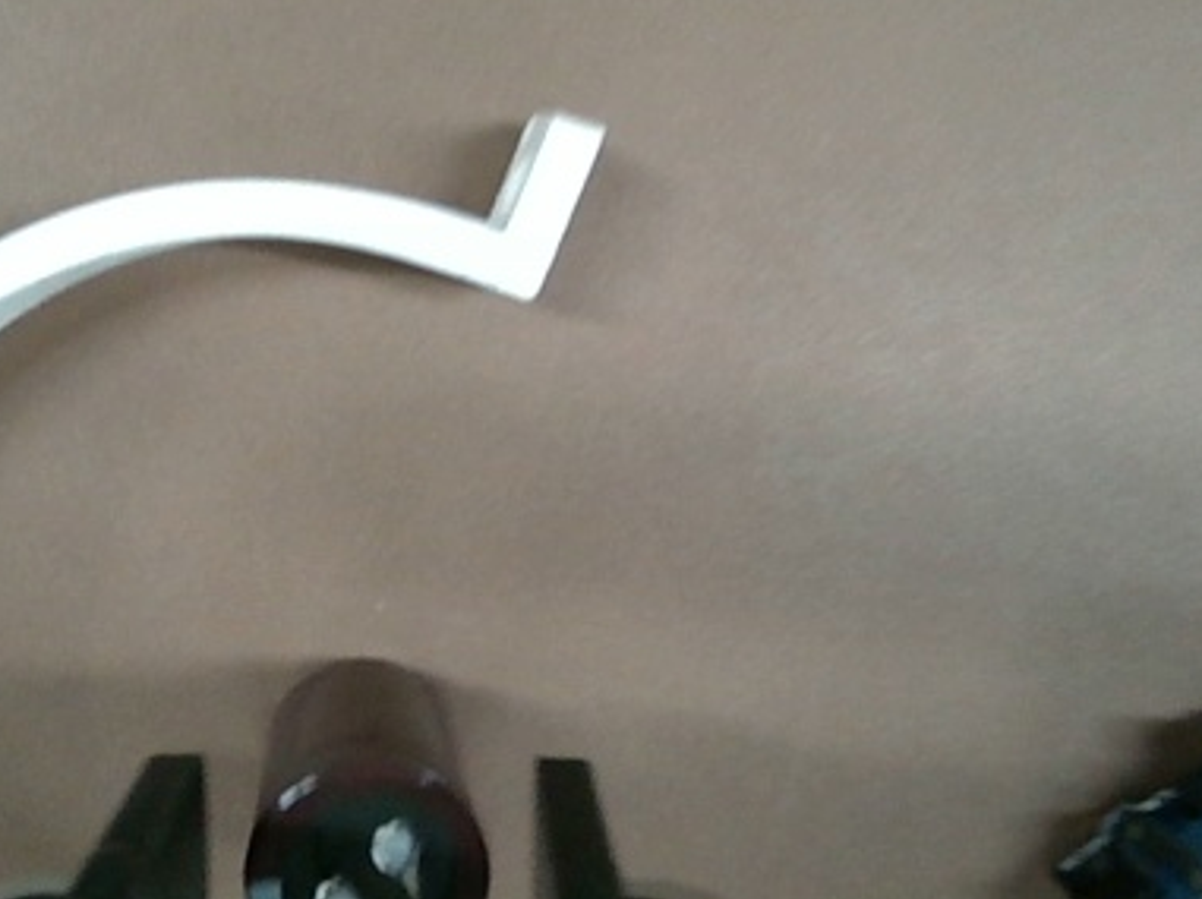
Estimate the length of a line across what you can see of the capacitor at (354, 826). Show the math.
Physical size ≈ 2.6 cm
Endpoints: (253, 826), (477, 826)
Size in pixels = 477 - 253 = 224 px
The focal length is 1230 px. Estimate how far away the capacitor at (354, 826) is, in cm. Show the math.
Distance = focal length · physical size / size in pixels = 1230 · 2.6 / 224 = 14.3 cm
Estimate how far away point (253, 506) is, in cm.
18.7
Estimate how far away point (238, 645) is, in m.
0.189
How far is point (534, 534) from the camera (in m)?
0.191
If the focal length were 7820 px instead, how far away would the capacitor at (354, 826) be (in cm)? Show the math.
Distance = focal length · physical size / size in pixels = 7820 · 2.6 / 224 = 90.8 cm
